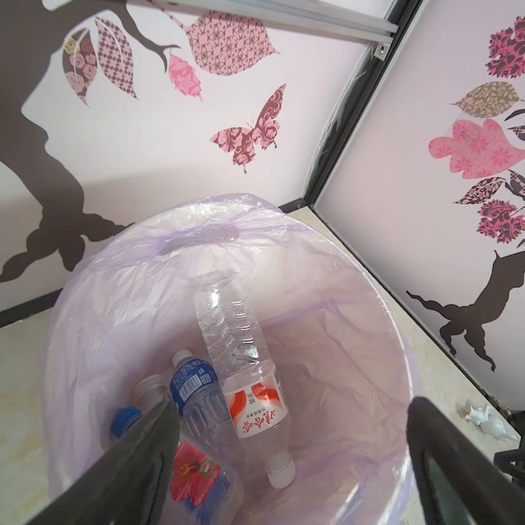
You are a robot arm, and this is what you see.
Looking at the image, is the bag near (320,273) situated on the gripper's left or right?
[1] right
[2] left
1

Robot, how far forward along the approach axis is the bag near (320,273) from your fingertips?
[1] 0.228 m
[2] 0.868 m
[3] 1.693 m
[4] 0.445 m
1

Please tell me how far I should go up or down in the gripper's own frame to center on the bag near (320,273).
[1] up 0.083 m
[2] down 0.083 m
2

